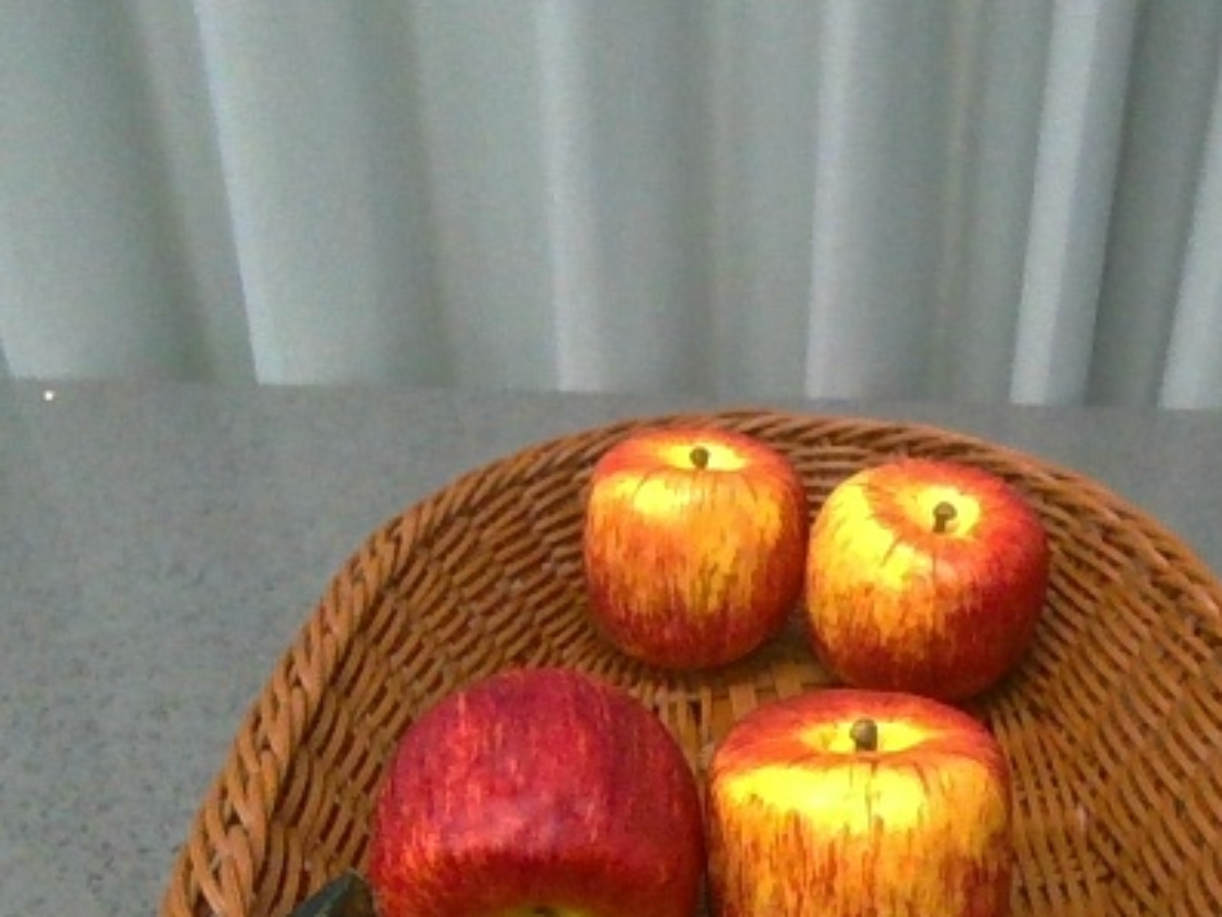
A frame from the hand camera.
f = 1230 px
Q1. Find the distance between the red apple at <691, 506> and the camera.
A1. approx. 0.358 metres

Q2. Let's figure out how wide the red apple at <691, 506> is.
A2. approx. 0.065 metres

